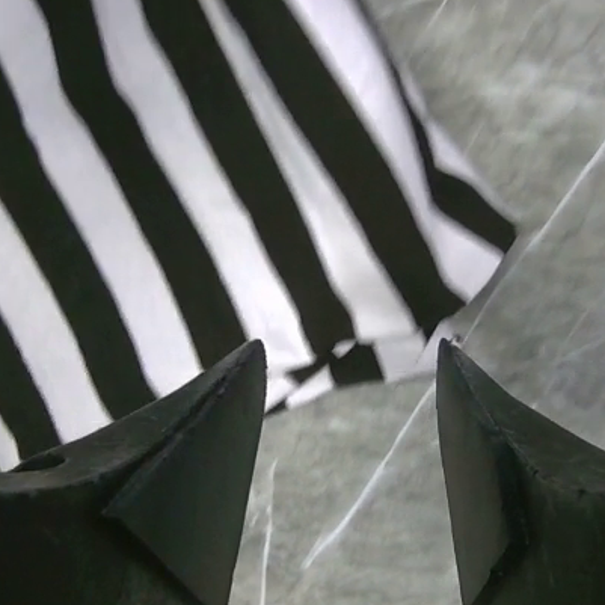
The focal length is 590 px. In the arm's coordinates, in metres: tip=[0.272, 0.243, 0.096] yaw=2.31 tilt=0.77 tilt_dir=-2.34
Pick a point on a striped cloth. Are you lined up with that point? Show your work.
Striped cloth: at (162, 153)
Where the gripper would land if lowered straight down: (364, 324)
Error right in the image ≈ -0.066 m
Error up in the image ≈ 0.056 m
Image right, in the arm's axes = (cos(yaw), sin(yaw)) = (cos(2.31), sin(2.31)) = (-0.674, 0.739)
Image up, in the arm's axes = (-sin(yaw), cos(yaw)) = (-0.739, -0.674)
Move = error right × image right + error up × image up = -0.066 × (-0.674, 0.739) + 0.056 × (-0.739, -0.674) = (0.003, -0.087) m
New position = tip + move = (0.272, 0.243) + (0.003, -0.087) = (0.275, 0.156) m
Length of the move = √(0.003² + (-0.087)²) = 0.087 m
Lined up (within 0.02 m)? 0.087 ≥ 0.02, so no
